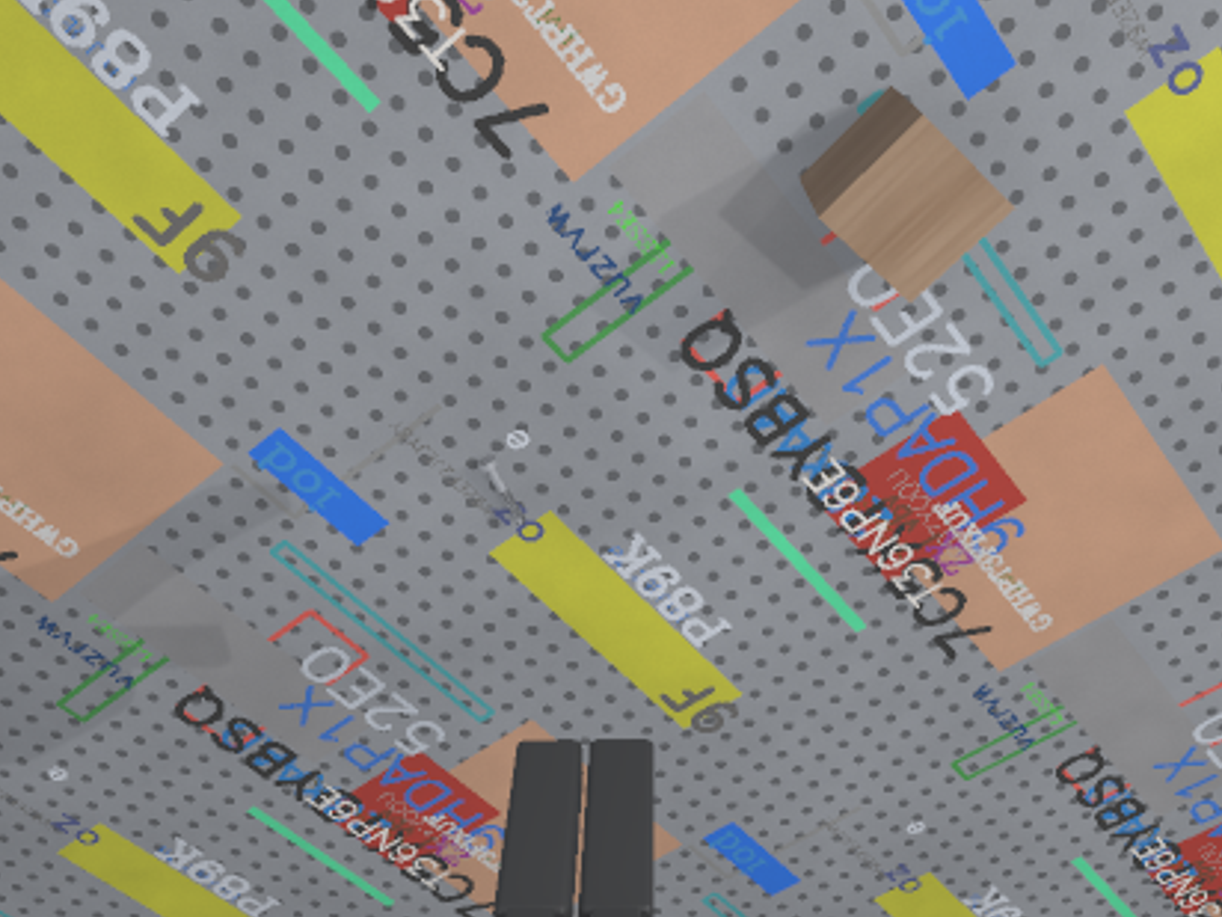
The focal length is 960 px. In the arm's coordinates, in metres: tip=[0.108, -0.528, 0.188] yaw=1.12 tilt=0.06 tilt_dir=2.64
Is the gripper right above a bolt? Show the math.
Bolt: at (502, 488)
Spot straight below the gripper: (617, 333)
Offset right in the image ≈ -0.034 m
Offset up in the image ≈ -0.047 m
Image right, in the arm's axes = (cos(yaw), sin(yaw)) = (cos(1.12), sin(1.12)) = (0.436, 0.900)
Image up, in the arm's axes = (-sin(yaw), cos(yaw)) = (-0.900, 0.436)
Move = offset right · image right + offset up · image up = -0.034 · (0.436, 0.900) + (-0.047) · (-0.900, 0.436) = (0.027, -0.051) m
Goal = tip + move = (0.108, -0.528) + (0.027, -0.051) = (0.135, -0.579) m
Distance to move = √(0.027² + (-0.051)²) = 0.058 m
Lined up (within 0.02 m)? 0.058 ≥ 0.02, so no
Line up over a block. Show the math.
Block: at (903, 194)
Spot straight below the gripper: (617, 333)
Offset right in the image ≈ 0.065 m
Offset up in the image ≈ 0.048 m
Image right, in the arm's axes = (cos(yaw), sin(yaw)) = (cos(1.12), sin(1.12)) = (0.436, 0.900)
Image up, in the arm's axes = (-sin(yaw), cos(yaw)) = (-0.900, 0.436)
Move = offset right · image right + offset up · image up = 0.065 · (0.436, 0.900) + 0.048 · (-0.900, 0.436) = (-0.015, 0.079) m
Goal = tip + move = (0.108, -0.528) + (-0.015, 0.079) = (0.093, -0.449) m
Distance to move = √((-0.015)² + 0.079²) = 0.080 m
Lined up before the move (within 0.02 m)? 0.080 ≥ 0.02, so no
